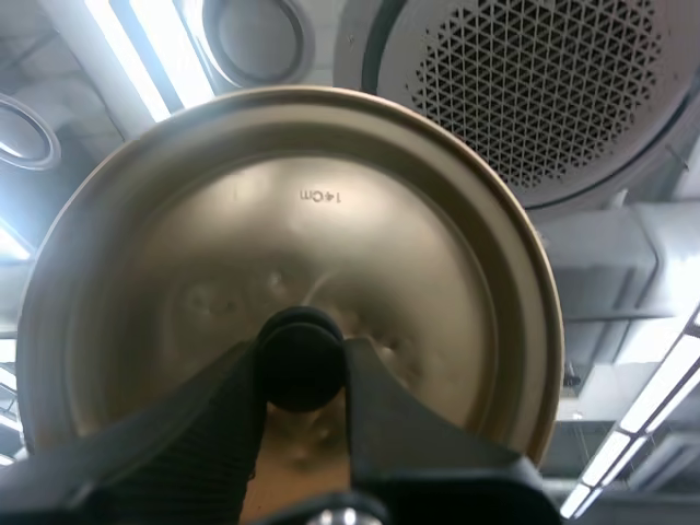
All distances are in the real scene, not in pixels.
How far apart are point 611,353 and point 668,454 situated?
2.57m

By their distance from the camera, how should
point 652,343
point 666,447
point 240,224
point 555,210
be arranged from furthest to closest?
point 666,447
point 652,343
point 555,210
point 240,224

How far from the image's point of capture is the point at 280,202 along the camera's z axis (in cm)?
14.7

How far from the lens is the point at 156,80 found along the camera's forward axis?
1.08m

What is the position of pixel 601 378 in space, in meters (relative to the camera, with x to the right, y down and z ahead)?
(1.407, 0.681, 2.439)

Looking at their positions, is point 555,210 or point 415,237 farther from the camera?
point 555,210

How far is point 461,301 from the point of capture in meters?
0.15

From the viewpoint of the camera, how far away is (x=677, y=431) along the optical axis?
3.47 metres

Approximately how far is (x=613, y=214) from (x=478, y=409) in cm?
200.9

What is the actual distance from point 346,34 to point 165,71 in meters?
0.47

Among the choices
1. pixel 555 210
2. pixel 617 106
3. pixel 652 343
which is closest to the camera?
pixel 617 106

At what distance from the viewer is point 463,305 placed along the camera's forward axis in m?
0.15

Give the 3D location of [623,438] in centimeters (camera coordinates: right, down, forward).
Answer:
(165.6, 110.1, 261.8)

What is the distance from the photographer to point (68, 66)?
1.31m

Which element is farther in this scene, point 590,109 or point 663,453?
point 663,453

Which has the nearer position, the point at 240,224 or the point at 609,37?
the point at 240,224

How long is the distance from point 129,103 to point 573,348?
2171 mm

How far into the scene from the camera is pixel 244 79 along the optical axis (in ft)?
3.50

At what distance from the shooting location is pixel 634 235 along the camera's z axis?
1753mm

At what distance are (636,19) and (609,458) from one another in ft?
9.60

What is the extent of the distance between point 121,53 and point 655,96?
4.258ft

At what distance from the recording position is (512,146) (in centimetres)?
112.4

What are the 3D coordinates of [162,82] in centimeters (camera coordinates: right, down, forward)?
(-50.1, -45.9, 108.2)
